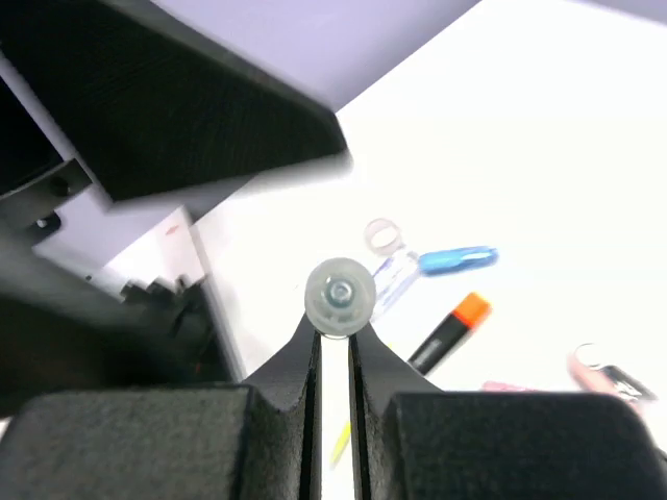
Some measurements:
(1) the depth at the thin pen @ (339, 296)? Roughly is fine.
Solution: 112 mm
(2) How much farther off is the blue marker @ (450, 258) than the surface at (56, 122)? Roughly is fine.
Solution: 384 mm
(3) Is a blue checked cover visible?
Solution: no
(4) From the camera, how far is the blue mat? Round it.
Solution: This image doesn't seem to have a blue mat in it.
